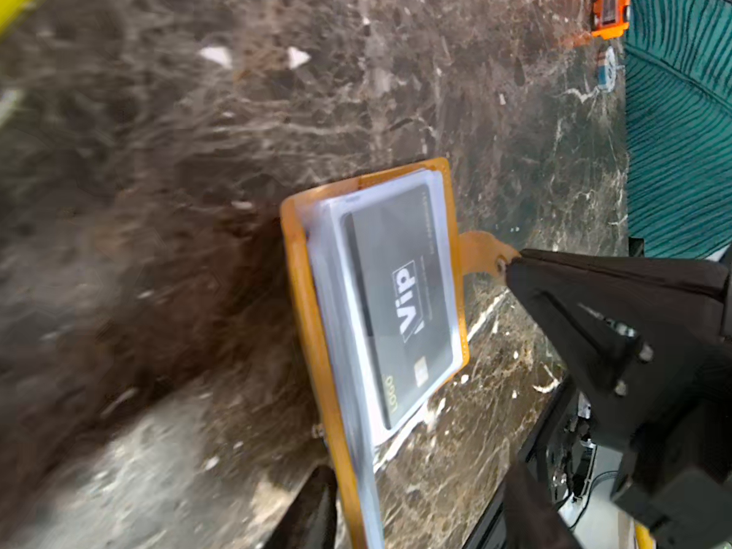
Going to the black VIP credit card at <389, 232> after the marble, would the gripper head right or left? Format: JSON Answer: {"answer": "right"}
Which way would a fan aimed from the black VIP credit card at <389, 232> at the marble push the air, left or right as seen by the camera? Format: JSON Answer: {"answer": "left"}
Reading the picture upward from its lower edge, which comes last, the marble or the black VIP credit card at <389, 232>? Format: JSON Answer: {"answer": "the black VIP credit card"}
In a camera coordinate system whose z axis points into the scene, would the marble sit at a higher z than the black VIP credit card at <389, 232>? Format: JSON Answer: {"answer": "no"}
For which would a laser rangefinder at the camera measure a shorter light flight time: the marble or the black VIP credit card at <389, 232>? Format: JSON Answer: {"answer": "the marble"}
